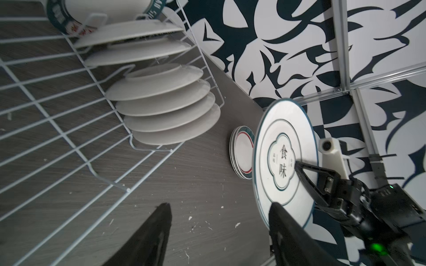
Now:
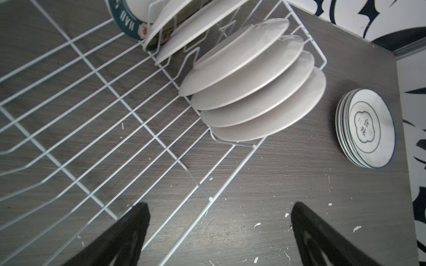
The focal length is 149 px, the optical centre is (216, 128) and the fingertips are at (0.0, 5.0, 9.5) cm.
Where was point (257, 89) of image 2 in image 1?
[177, 109]
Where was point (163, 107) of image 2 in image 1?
[80, 106]
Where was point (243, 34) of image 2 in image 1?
[174, 69]
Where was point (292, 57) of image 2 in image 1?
[203, 94]
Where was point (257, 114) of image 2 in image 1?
[176, 125]
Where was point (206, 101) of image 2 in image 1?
[132, 109]
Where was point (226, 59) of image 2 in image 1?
[158, 82]
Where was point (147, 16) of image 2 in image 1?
[85, 21]
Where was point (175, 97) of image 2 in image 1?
[97, 99]
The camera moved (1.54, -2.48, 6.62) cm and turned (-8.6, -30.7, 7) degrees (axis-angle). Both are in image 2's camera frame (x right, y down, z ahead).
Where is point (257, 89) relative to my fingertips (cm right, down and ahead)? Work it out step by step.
In image 1: (177, 109)
Lens distortion: small
With the camera's turn undone = (177, 109) rotated by (8.6, 30.7, -7) degrees = (255, 85)
Shift in y = 85 - 89 = -4 px, too small to triangulate
Estimated depth ≈ 15.9 cm
Right of the camera ≈ 4.3 cm
Down from the camera ≈ -3.8 cm
Offset = (right, down, depth) - fingertips = (4.3, -3.8, 15.9) - (0.0, 5.0, 9.5) = (4.3, -8.8, 6.4) cm
Is that point where the fingertips would close? no
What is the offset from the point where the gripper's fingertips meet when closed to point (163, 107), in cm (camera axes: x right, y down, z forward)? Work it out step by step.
In image 1: (80, 106)
Lens distortion: small
With the camera's turn undone = (80, 106) rotated by (8.6, 30.7, -7) degrees = (181, 100)
Shift in x = 181 - 163 = 18 px
Pixels from centre = 181 - 216 = -35 px
Depth = (focal length · move right - pixels from centre · move ahead) / shift = (149 · 1.54 - (-35) · 6.62) / 18 = (229.46 - (-231.7)) / 18 = 461.16 / 18 = 25.6 cm
Right of the camera ≈ -9.2 cm
Down from the camera ≈ -3.4 cm
Offset = (right, down, depth) - fingertips = (-9.2, -3.4, 25.6) - (0.0, 5.0, 9.5) = (-9.2, -8.4, 16.1) cm
Is that point where the fingertips would close? no
